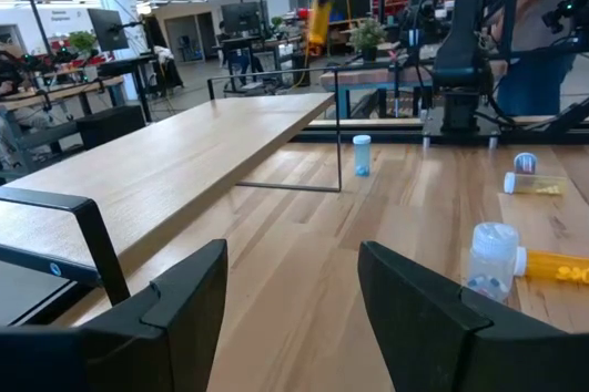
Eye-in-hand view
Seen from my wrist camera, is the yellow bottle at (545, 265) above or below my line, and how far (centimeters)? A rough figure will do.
11 centimeters down

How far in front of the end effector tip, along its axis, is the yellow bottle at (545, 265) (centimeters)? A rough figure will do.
18 centimeters

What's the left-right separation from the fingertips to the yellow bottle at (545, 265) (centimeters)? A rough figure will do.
24 centimeters right

